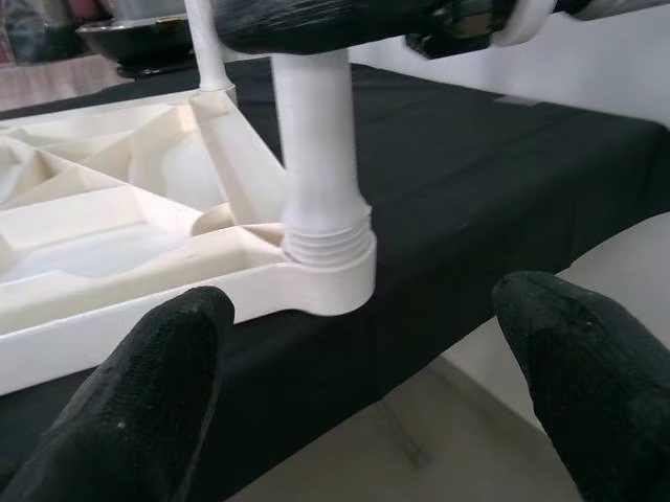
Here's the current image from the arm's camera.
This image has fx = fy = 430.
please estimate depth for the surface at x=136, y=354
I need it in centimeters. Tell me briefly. The estimated depth of the surface at x=136, y=354 from the camera is 7 centimeters.
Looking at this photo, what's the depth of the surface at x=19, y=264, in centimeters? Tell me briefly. Along the camera's viewing axis, the surface at x=19, y=264 is 33 centimeters out.
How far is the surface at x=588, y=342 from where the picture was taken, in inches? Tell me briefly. The surface at x=588, y=342 is at a depth of 3 inches.
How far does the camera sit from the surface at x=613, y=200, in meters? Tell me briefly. The surface at x=613, y=200 has a depth from the camera of 0.46 meters.
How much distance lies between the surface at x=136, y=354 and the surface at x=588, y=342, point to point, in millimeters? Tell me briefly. Taking depth into account, the surface at x=136, y=354 and the surface at x=588, y=342 are 74 millimeters apart.
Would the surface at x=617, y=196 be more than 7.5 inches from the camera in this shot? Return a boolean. true
